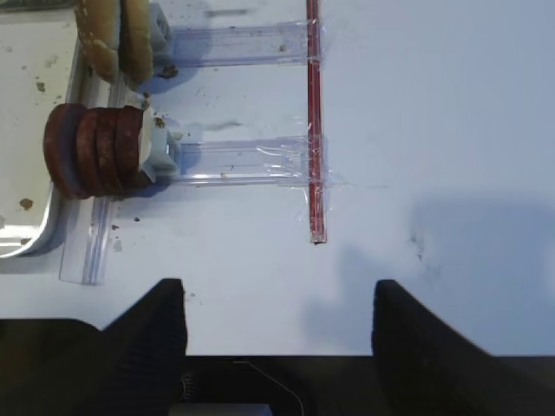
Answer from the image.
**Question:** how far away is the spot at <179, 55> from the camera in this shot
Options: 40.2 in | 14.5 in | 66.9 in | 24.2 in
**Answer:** 14.5 in

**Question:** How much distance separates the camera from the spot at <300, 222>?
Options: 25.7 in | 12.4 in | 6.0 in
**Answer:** 12.4 in

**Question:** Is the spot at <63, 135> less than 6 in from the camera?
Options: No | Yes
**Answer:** No

